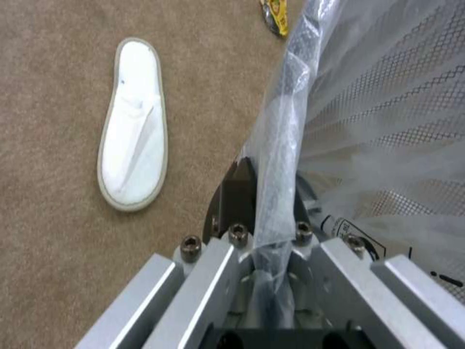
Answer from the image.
How broad is the slipper in inches? Round it. Answer: 4 inches
Estimate depth: the wrapper. Report lengths in inches. Round it. Answer: The wrapper sits about 24 inches away.
Not the pixel distance, the real one: how far is the slipper from the wrapper in inches? Round it. Answer: Somewhere around 17 inches.
